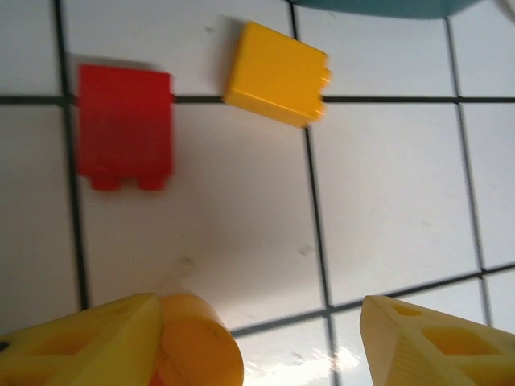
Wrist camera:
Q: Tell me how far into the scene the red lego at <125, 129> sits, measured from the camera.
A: 11.1 centimeters
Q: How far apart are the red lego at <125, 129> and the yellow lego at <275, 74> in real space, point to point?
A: 6.3 centimeters
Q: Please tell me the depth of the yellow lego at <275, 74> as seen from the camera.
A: 13.0 centimeters
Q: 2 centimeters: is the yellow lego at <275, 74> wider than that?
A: Yes
